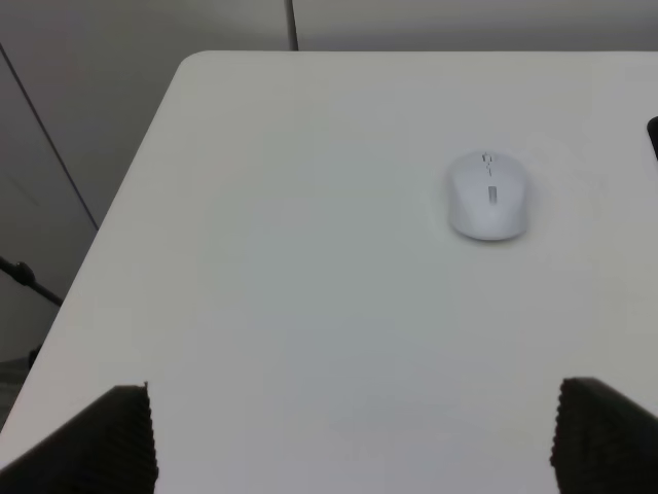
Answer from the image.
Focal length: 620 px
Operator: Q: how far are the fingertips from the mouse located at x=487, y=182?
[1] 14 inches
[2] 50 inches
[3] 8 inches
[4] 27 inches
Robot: 1
